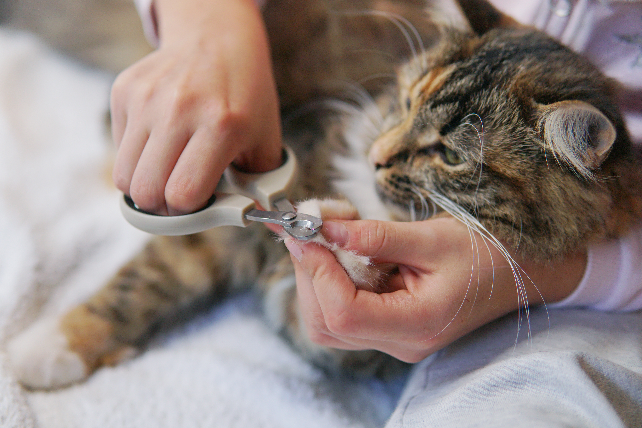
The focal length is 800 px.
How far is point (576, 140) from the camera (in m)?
0.416
